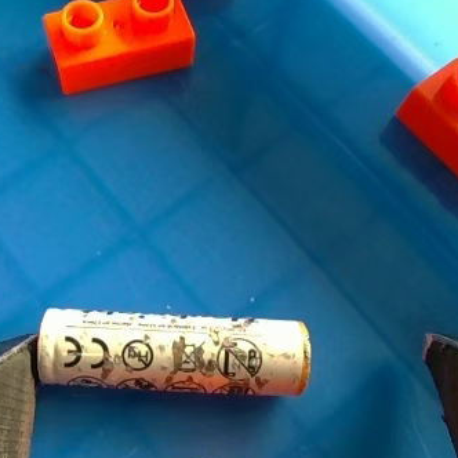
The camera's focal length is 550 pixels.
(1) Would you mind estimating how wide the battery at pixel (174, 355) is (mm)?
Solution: 14 mm
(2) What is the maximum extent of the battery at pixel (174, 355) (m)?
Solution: 0.048 m
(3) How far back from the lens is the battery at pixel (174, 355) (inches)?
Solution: 3.8 in
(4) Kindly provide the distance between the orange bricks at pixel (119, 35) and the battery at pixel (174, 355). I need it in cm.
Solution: 7.7 cm
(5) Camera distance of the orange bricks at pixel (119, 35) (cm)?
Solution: 12.5 cm
